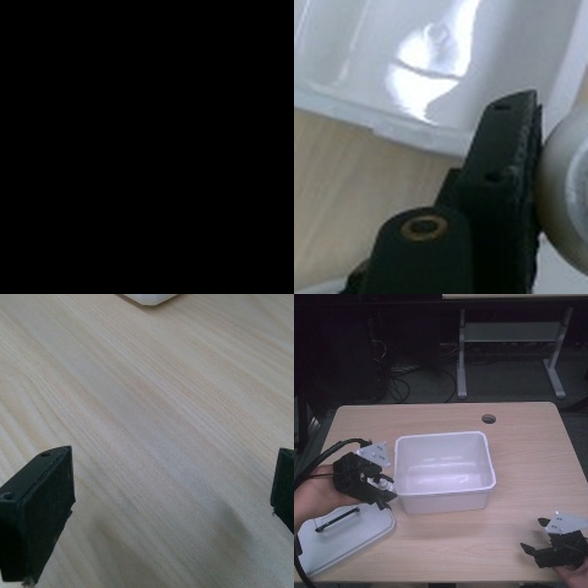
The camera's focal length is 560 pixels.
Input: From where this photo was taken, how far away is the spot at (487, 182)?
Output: 0.077 m.
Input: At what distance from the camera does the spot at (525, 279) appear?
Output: 0.079 m.
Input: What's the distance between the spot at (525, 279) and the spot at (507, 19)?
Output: 0.233 m.
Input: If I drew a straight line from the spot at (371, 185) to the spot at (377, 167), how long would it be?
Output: 0.009 m.
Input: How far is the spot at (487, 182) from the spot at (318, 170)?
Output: 0.244 m.
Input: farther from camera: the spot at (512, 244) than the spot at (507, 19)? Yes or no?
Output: No.
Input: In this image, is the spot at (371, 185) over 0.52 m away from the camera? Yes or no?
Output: No.
